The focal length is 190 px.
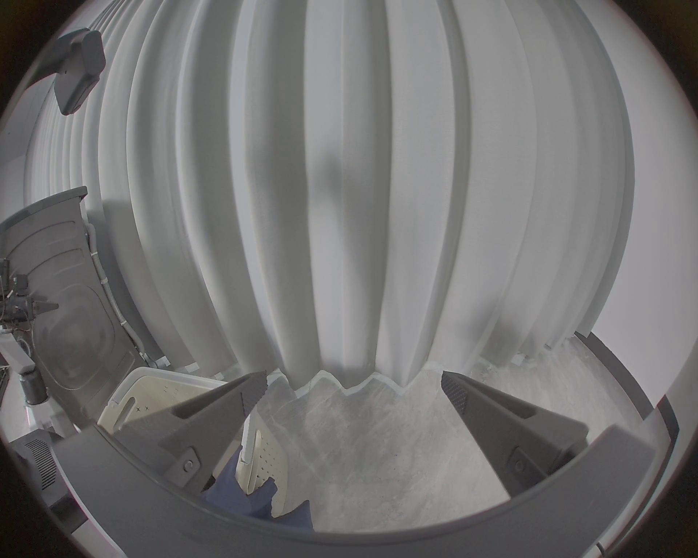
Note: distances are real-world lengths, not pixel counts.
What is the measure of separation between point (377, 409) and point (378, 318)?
1.085 feet

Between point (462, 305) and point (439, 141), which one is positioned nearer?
point (439, 141)

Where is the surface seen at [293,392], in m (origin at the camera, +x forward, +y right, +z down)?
(0.637, -0.213, 0.432)

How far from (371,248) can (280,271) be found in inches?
8.97

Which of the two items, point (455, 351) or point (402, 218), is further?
point (455, 351)

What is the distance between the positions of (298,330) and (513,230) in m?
0.666

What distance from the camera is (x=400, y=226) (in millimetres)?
447

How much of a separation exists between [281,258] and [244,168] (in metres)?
0.215

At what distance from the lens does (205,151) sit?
32.4cm

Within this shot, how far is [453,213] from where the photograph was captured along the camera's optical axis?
390 millimetres

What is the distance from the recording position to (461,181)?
381 mm

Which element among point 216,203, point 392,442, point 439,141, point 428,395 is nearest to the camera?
point 439,141

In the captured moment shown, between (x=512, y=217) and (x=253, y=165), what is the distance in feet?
2.036

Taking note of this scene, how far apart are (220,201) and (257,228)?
0.505ft

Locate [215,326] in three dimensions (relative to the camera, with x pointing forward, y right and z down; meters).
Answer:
(0.611, -0.504, 0.177)

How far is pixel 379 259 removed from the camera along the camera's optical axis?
0.485 m

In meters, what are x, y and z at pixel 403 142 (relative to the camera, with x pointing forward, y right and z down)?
(0.362, 0.121, -0.308)

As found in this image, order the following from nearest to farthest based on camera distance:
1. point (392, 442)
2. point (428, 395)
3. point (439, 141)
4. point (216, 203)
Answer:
1. point (439, 141)
2. point (216, 203)
3. point (392, 442)
4. point (428, 395)

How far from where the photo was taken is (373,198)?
39.7 cm

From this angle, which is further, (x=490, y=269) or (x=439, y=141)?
(x=490, y=269)

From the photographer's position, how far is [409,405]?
0.578 meters

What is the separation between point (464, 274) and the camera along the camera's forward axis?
521mm

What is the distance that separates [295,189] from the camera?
0.403 metres
